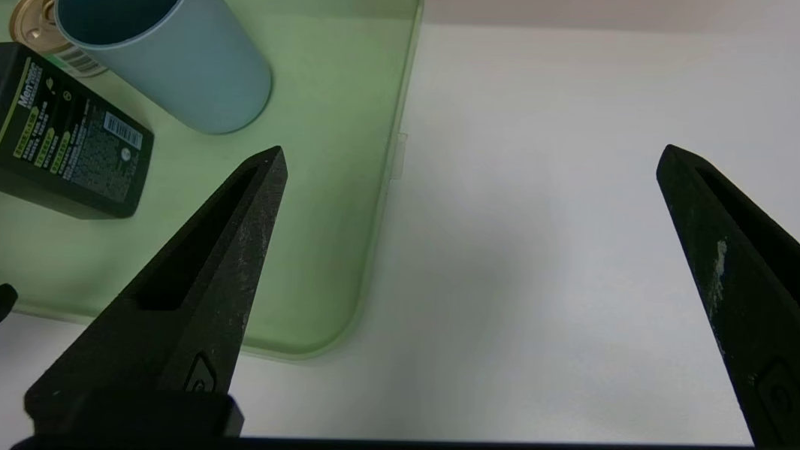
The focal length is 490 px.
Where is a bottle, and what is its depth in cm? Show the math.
Location: (42, 140)
Opposite edges: (16, 196), (60, 69)
Apparent size = √((60 − 16)² + (196 − 69)²) = 134 px
True size ≈ 7.0 cm
Depth = focal length × true size ÷ apparent size = 490 × 7.0 ÷ 134 = 25.6 cm
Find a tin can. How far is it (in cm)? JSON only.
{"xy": [35, 31], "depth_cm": 33.0}
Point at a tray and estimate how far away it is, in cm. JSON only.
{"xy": [329, 11], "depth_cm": 34.6}
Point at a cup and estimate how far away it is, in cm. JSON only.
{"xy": [195, 37], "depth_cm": 24.2}
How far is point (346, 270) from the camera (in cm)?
27.8
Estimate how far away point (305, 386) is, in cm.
25.9
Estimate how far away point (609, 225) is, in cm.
26.9
